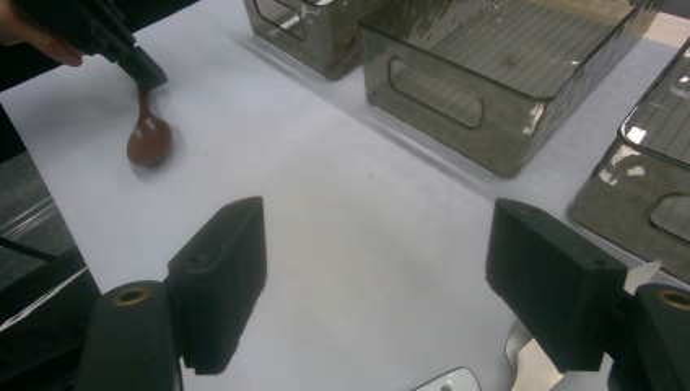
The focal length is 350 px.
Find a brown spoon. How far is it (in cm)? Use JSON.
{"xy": [150, 142], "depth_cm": 30.6}
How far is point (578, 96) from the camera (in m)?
0.264
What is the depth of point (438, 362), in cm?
20.0
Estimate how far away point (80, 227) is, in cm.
28.4
